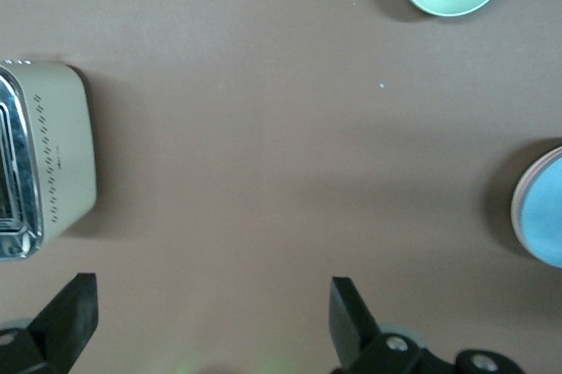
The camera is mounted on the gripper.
1. Find the left/right offset of the toaster at <16, 113> relative to the tips of the gripper.
left by 251 millimeters
2. How far forward must the end effector still travel before its fingertips draw even with the toaster at <16, 113>?
around 304 millimeters
3. Looking at the wrist camera feed, what's the up/down separation between the toaster at <16, 113> and the gripper's pointing line?
up by 78 millimeters
